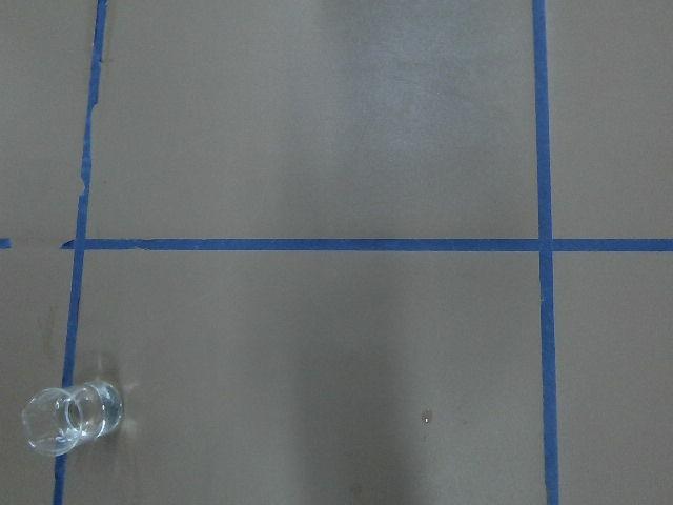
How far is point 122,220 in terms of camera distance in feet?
1.44

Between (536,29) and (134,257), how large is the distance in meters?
0.40

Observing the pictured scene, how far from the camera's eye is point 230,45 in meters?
0.44

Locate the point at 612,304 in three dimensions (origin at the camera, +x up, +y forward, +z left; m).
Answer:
(-0.041, 0.372, -0.210)

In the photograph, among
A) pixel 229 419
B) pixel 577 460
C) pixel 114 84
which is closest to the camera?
pixel 577 460

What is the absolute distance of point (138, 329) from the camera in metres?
0.42

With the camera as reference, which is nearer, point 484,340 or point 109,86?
point 484,340

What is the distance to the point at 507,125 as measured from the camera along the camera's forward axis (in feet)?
1.31

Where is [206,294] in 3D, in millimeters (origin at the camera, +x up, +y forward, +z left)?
(-37, 418, 113)

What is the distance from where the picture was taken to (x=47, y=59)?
1.534 feet

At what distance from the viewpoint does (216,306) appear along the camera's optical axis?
0.42m

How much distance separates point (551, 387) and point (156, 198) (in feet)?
1.20

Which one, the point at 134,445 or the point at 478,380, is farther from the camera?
the point at 134,445

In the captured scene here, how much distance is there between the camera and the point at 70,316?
434 mm

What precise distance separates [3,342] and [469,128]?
0.46 m

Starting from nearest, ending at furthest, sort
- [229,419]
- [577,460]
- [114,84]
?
[577,460]
[229,419]
[114,84]

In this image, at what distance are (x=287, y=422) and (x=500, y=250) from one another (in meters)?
0.22

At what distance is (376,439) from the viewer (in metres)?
0.39

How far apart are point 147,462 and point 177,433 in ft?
0.12

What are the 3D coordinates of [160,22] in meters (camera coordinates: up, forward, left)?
(0.214, 0.455, 0.166)

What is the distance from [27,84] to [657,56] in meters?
0.56

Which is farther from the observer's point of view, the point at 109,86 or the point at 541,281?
the point at 109,86

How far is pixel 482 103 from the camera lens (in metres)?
0.40
